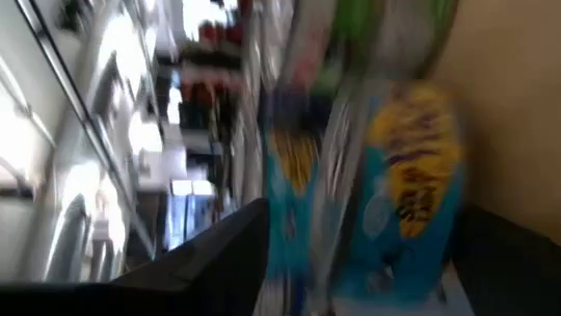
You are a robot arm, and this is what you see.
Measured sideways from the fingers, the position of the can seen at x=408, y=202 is 1.2 cm right.
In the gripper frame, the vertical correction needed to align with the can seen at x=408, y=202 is 1.0 cm up.
